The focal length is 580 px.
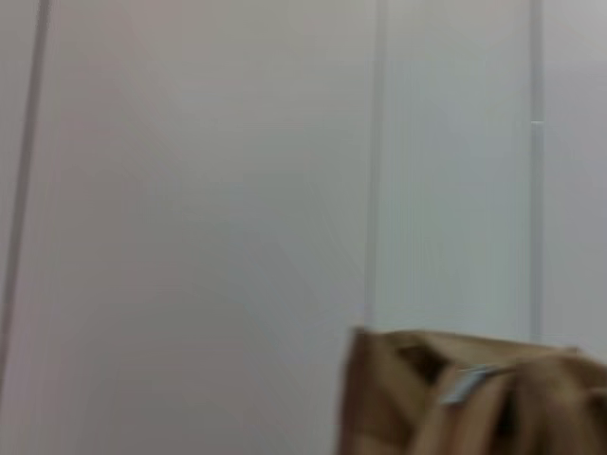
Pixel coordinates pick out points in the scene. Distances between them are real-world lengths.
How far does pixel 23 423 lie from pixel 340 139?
1.314 feet

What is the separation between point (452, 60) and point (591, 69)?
26.0 cm

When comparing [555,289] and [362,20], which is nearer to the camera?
[362,20]

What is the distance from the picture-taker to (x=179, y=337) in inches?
19.44

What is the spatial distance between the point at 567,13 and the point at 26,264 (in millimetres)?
857

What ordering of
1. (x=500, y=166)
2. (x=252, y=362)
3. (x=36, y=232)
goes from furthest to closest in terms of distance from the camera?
1. (x=500, y=166)
2. (x=252, y=362)
3. (x=36, y=232)

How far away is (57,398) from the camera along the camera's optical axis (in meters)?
0.431

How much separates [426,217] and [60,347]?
0.460 metres

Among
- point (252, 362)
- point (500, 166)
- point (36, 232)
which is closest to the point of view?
point (36, 232)

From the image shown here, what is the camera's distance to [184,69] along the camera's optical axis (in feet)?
1.658

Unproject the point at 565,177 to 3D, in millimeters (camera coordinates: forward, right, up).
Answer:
(889, 409, 80)

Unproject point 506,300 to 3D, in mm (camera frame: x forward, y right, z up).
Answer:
(833, 300, -102)

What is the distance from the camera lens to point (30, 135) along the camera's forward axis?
1.404 ft

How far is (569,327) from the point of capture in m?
0.872

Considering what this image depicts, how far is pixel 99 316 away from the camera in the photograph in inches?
17.78

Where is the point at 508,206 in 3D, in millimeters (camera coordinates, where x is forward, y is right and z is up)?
(853, 311, 35)

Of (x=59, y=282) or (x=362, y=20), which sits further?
(x=362, y=20)

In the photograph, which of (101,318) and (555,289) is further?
(555,289)

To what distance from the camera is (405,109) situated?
702mm

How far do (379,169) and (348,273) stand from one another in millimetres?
131

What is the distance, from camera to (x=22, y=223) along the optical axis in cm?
42.1

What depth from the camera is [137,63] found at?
18.84 inches

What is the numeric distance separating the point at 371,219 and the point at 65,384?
14.30 inches
